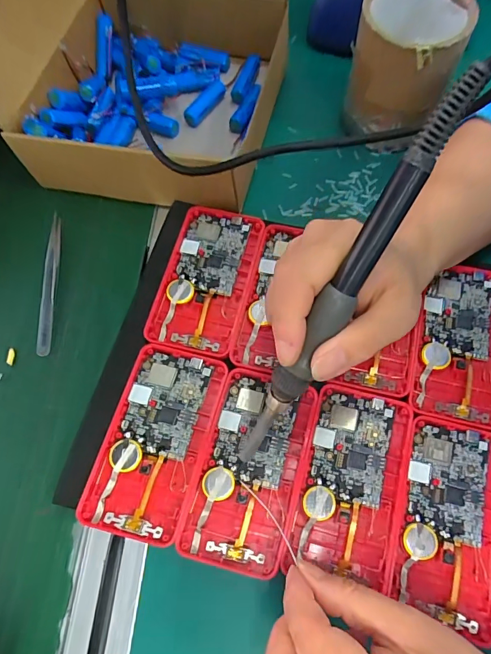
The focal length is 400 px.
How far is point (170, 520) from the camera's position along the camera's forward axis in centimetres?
22.9

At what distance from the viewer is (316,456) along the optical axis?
24.4 cm

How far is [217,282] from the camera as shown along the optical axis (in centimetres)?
30.5

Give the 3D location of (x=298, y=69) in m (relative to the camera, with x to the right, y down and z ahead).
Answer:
(0.057, -0.265, 0.452)

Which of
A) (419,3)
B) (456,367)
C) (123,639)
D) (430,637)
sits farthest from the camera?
(419,3)

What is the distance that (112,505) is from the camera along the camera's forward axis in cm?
23.6

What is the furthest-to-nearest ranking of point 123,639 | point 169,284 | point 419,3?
1. point 419,3
2. point 169,284
3. point 123,639

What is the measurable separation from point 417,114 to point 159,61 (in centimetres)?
24.8

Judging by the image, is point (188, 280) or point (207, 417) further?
point (188, 280)

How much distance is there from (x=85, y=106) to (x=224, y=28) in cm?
16.2

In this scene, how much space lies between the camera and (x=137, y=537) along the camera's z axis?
222mm

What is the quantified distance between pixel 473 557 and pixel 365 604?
0.09m

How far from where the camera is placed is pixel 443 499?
228mm

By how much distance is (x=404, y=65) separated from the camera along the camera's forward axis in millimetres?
317

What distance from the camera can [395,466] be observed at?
0.782 ft

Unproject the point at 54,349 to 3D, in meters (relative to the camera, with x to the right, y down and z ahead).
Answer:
(-0.146, 0.020, 0.313)

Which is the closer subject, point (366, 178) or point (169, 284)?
point (169, 284)

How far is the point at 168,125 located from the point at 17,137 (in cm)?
12.6

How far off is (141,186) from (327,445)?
25.5cm

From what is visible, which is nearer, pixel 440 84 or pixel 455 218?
pixel 455 218

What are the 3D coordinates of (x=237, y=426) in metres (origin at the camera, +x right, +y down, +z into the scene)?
(-0.005, 0.067, 0.254)

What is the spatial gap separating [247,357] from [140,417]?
82 millimetres

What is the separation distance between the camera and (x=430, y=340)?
0.28 meters
